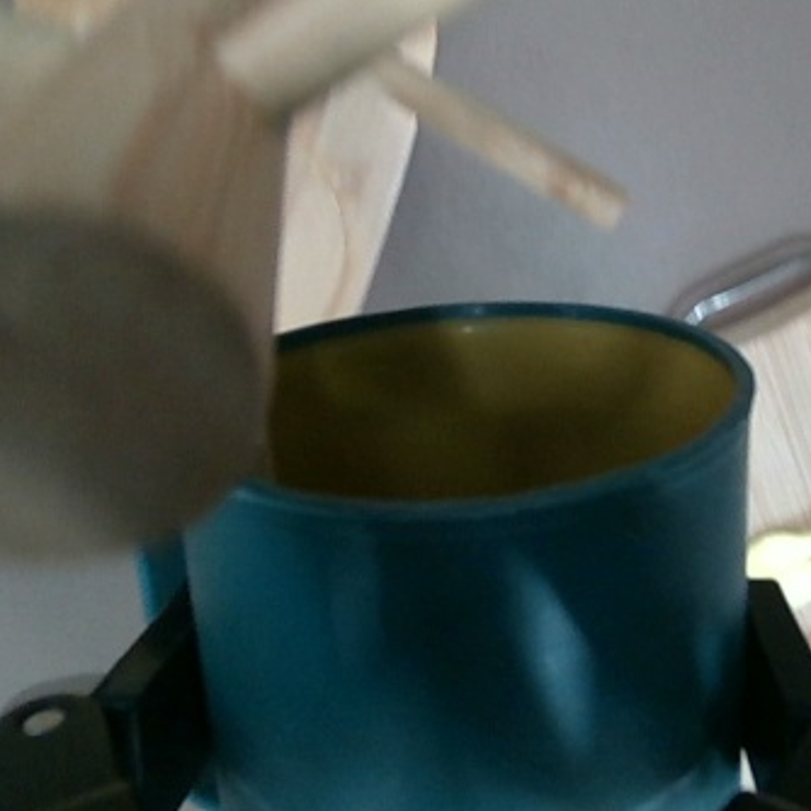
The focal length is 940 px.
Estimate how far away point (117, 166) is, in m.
0.078
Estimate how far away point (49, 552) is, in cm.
7.7
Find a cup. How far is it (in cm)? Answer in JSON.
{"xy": [489, 615], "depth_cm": 9.9}
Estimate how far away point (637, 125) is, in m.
0.363
